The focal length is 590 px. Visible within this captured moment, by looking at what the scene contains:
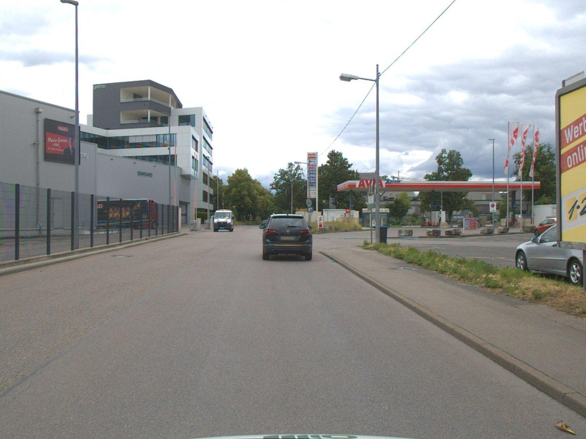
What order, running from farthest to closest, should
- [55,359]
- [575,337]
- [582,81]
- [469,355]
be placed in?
[582,81] → [575,337] → [469,355] → [55,359]

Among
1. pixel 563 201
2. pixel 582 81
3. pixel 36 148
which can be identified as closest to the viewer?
pixel 582 81

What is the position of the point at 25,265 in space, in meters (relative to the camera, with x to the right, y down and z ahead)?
(-7.71, 1.26, 16.89)

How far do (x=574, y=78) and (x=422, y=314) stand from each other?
4.86 metres

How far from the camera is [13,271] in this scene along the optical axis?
49.9ft

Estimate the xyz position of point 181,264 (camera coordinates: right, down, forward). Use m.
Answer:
(-3.57, 1.38, 18.96)

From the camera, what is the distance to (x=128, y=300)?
10.9 m

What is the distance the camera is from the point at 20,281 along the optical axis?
1365 centimetres

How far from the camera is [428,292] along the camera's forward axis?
11886 mm

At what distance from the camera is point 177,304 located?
1044cm

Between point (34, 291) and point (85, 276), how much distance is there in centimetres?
311

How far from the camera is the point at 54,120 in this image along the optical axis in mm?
44552

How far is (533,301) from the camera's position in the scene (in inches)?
409

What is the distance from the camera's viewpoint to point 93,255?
22.6m

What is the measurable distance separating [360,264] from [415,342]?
1118cm

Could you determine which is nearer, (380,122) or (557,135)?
(557,135)

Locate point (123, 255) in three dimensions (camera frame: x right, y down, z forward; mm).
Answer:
(-6844, 1374, 23759)

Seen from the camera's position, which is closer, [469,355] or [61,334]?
[469,355]

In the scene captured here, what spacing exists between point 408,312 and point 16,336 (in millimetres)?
6005

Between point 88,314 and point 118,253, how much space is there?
49.7 feet

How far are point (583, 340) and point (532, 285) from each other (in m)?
4.52

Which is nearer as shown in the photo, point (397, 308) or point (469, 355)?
point (469, 355)

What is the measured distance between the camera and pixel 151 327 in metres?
8.36
